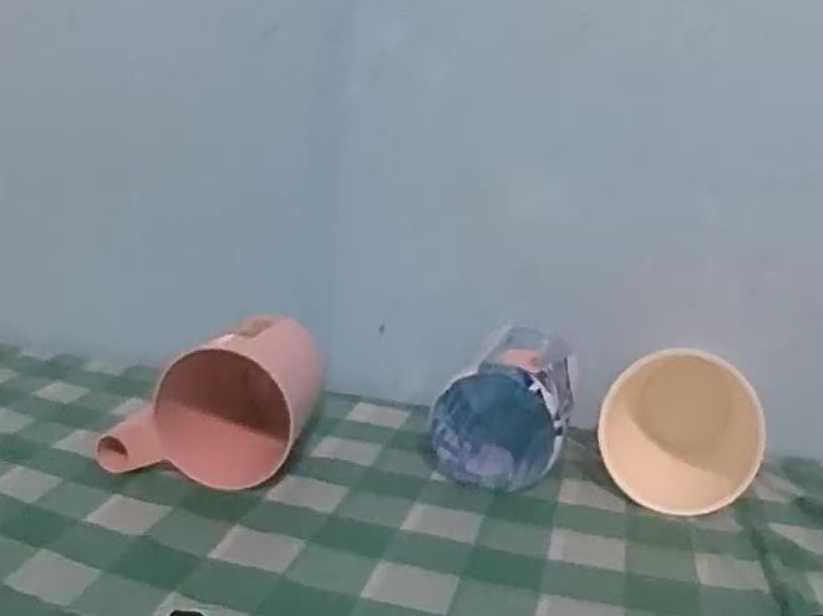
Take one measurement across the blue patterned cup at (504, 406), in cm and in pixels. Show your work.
True size ≈ 6.7 cm
Opposite edges: (440, 391), (570, 423)
Size in pixels = √((570 - 440)² + (423 - 391)²) = 134 px
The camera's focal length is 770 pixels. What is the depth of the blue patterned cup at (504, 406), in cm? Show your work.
Distance = focal length × true size / size in pixels = 770 × 6.7 / 134 = 38.5 cm
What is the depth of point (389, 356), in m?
0.505
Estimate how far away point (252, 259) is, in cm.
49.1
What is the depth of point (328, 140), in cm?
46.1
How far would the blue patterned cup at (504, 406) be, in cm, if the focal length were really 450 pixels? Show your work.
Distance = focal length × true size / size in pixels = 450 × 6.7 / 134 = 22.5 cm
